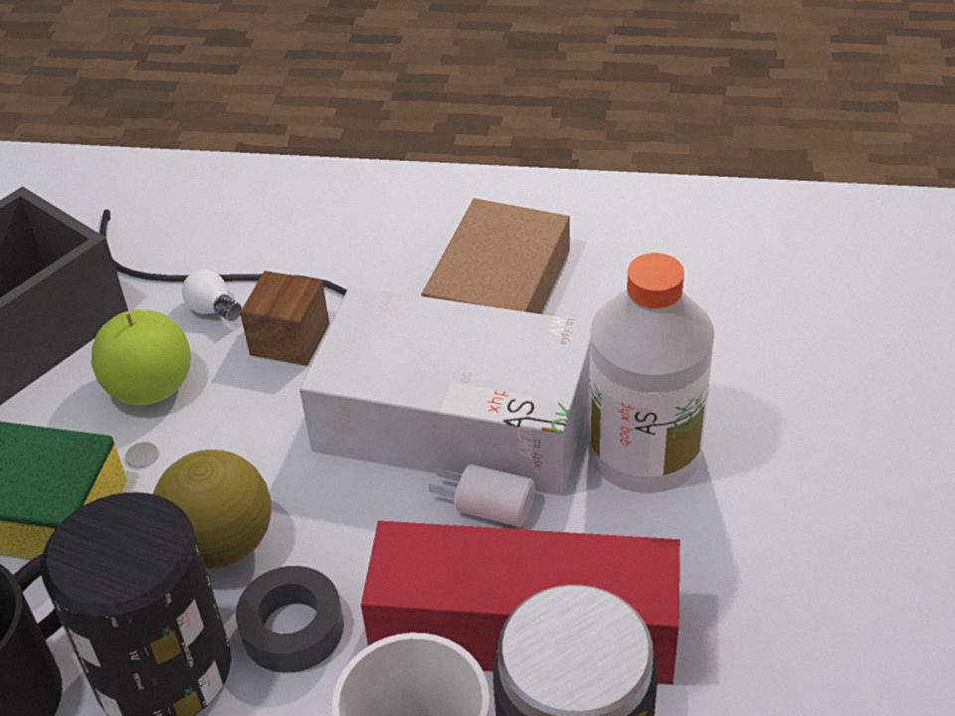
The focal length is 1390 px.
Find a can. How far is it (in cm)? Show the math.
Location: (137, 606)
Endpoints: (65, 632), (211, 586)
Size in pixels = √((211 − 65)² + (632 − 586)²) = 153 px
Physical size ≈ 7.1 cm
Distance from the camera = focal length × physical size / size in pixels = 1390 × 7.1 / 153 = 64.5 cm
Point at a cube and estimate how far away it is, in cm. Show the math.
Location: (285, 317)
Endpoints: (277, 359), (292, 276)
Size in pixels = √((292 − 277)² + (359 − 276)²) = 84 px
Physical size ≈ 5.5 cm
Distance from the camera = focal length × physical size / size in pixels = 1390 × 5.5 / 84 = 91.0 cm
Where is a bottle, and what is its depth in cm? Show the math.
Location: (649, 379)
Endpoints: (590, 369), (710, 376)
Size in pixels = √((710 − 590)² + (376 − 369)²) = 120 px
Physical size ≈ 6.5 cm
Distance from the camera = focal length × physical size / size in pixels = 1390 × 6.5 / 120 = 75.3 cm
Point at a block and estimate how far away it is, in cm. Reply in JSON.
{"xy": [502, 573], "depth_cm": 71.3}
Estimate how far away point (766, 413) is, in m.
0.855
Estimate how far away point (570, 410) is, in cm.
79.2
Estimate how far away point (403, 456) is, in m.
0.829
